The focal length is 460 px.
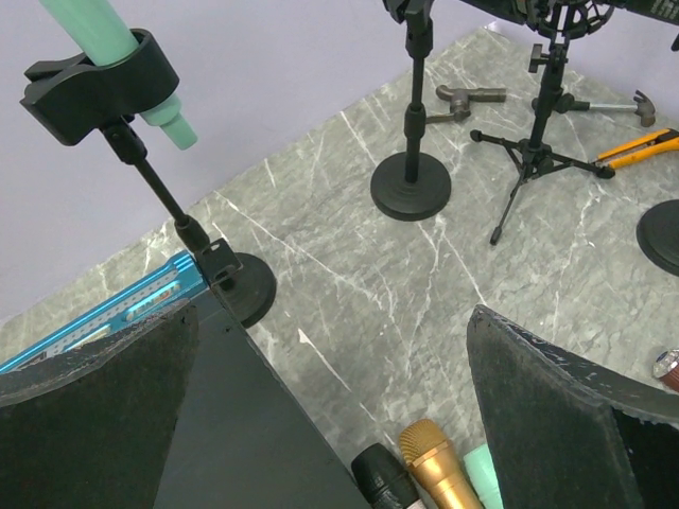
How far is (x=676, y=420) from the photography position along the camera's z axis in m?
0.06

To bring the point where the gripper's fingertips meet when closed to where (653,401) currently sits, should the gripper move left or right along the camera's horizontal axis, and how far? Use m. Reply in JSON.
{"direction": "right", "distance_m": 0.053}

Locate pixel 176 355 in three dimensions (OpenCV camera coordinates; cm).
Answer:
(-4.6, 2.9, 13.1)

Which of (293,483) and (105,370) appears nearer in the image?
(105,370)

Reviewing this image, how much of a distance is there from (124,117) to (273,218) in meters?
0.30

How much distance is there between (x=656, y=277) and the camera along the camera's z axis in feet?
1.68

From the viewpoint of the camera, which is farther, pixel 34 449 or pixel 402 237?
pixel 402 237

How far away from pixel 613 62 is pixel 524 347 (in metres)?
0.78

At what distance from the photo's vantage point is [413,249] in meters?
0.58

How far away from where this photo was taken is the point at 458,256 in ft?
1.86

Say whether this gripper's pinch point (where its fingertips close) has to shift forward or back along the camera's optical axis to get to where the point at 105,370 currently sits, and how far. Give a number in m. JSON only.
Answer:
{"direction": "back", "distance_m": 0.056}

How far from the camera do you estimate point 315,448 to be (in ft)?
1.07

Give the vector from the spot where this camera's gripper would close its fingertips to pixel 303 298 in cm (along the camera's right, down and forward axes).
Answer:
(-4.1, 3.6, 41.7)

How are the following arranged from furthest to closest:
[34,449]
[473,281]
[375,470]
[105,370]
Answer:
[473,281]
[375,470]
[105,370]
[34,449]

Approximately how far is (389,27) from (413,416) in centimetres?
57.0

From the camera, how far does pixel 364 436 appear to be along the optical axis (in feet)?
1.53

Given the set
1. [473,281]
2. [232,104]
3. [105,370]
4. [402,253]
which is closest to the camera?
[105,370]

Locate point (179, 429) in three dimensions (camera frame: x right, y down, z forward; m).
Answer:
(-0.091, 0.101, 0.263)

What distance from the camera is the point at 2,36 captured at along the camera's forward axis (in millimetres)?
438

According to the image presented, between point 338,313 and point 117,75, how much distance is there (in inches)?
13.32

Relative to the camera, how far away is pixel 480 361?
13.3 cm

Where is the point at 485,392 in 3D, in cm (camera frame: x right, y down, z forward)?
(4.1, 3.9, 12.8)

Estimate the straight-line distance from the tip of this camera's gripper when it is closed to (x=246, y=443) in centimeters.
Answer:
18.5

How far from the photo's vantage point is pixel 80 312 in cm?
60.6

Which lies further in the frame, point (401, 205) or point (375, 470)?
point (401, 205)

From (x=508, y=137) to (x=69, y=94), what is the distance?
56.1 centimetres

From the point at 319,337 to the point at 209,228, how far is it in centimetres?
24.0
